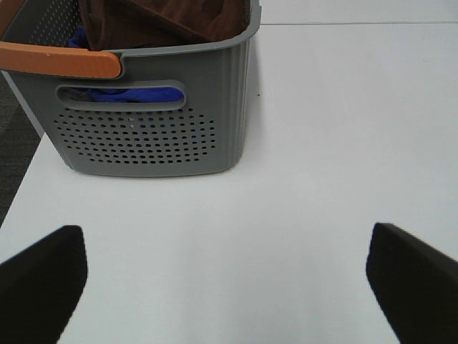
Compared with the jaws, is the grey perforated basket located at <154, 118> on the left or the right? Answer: The answer is left.
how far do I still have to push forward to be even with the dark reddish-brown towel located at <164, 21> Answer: Close to 38.6 centimetres.
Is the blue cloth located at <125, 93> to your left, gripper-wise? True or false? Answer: True.
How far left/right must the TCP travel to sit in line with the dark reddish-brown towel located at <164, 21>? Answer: 7.6 centimetres left, roughly.
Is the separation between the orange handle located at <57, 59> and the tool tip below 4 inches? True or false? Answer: False.
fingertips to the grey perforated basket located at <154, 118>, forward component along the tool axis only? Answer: Close to 25.9 centimetres.
